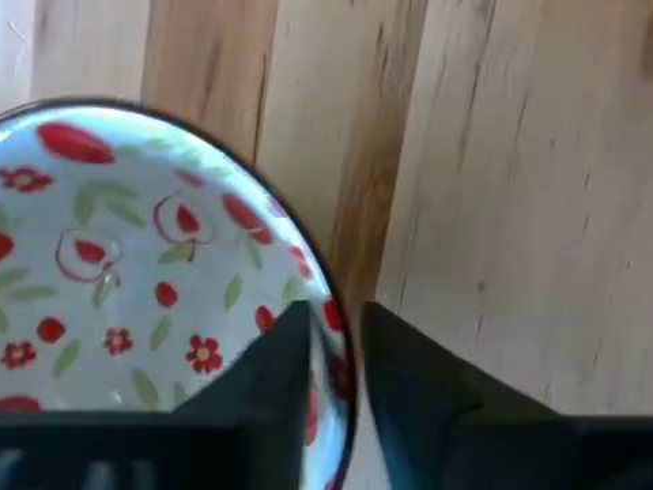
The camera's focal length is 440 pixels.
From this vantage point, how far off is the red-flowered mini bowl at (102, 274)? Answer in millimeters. 130 millimeters.
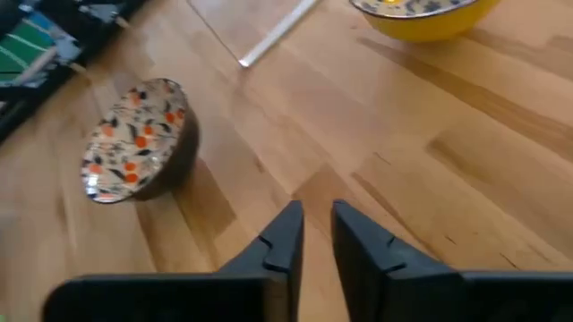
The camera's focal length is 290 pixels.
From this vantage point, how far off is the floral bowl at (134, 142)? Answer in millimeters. 296 millimeters.
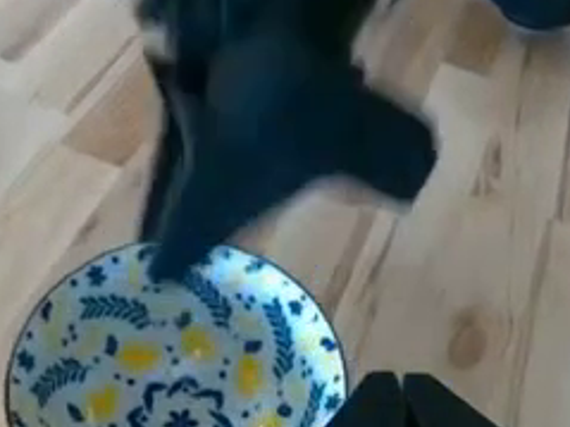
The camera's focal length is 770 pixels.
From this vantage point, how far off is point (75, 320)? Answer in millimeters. 301 millimeters.
